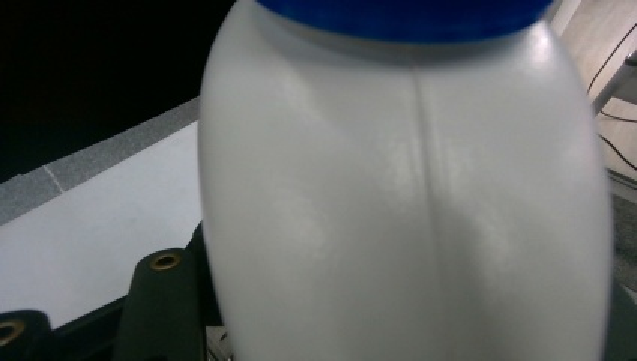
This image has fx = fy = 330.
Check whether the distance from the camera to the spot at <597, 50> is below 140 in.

Yes

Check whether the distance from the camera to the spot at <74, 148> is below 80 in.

Yes

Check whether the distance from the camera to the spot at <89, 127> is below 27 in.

No

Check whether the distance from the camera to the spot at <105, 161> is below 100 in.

Yes

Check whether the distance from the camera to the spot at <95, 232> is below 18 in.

Yes

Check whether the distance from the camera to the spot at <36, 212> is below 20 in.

Yes

